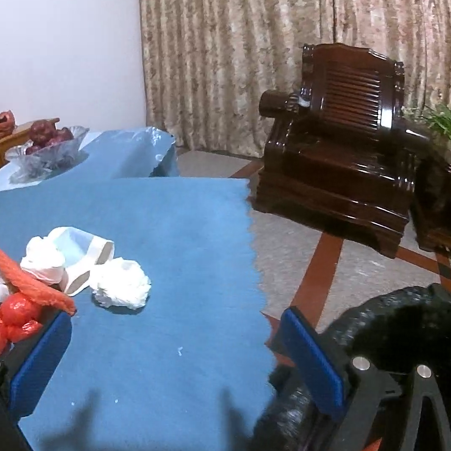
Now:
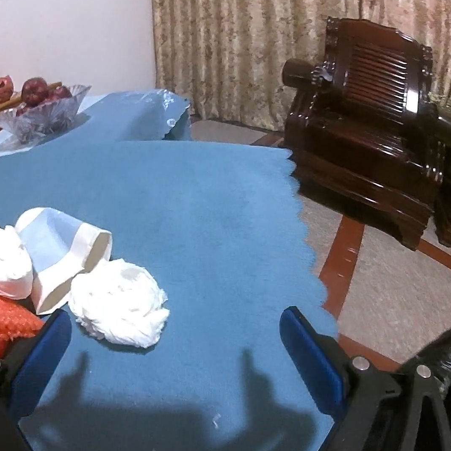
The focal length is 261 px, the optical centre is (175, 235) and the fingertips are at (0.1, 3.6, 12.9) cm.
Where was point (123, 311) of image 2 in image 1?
[123, 285]
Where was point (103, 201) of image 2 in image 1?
[105, 223]
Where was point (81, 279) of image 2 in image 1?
[96, 268]
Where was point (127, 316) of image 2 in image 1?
[125, 288]
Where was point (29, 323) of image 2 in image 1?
[62, 296]
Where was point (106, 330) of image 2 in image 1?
[112, 295]
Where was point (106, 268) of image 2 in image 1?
[111, 262]
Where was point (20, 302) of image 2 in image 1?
[54, 286]
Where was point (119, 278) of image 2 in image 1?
[119, 268]
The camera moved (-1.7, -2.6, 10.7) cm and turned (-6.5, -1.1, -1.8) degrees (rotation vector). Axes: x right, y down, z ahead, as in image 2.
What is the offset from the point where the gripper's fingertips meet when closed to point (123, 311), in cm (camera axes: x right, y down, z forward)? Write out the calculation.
In image 1: (123, 285)
Lens distortion: small
With the camera's turn undone = (123, 285) rotated by (6.5, 1.1, 1.8) degrees = (128, 253)
Shift in y = 253 - 311 = -58 px
Pixels from centre = 253 - 235 = 18 px
Depth = (focal length * move down - pixels from centre * move ahead) / shift = (261 * (-2.6) - 18 * 10.7) / (-58) = (-678.6 - 192.6) / (-58) = -871.2 / (-58) = 15.0 cm
Right of the camera: about -3.1 cm
Down from the camera: about 4.6 cm
From the fingertips = (right, down, depth) - fingertips = (-3.1, 4.6, 15.0) - (0.1, 3.6, 12.9) = (-3.2, 1.0, 2.1) cm
Between the fingers? no
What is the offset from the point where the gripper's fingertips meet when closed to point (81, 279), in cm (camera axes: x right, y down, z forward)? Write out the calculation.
In image 1: (96, 268)
Lens distortion: small
With the camera's turn undone = (96, 268) rotated by (6.5, 1.1, 1.8) degrees = (101, 236)
Shift in y = 236 - 279 = -43 px
Pixels from centre = 236 - 235 = 1 px
Depth = (focal length * move down - pixels from centre * move ahead) / shift = (261 * (-2.6) - 1 * 10.7) / (-43) = (-678.6 - 10.7) / (-43) = -689.3 / (-43) = 16.0 cm
Right of the camera: about -6.1 cm
Down from the camera: about 2.9 cm
From the fingertips = (right, down, depth) - fingertips = (-6.1, 2.9, 16.0) - (0.1, 3.6, 12.9) = (-6.2, -0.7, 3.1) cm
Between the fingers? no
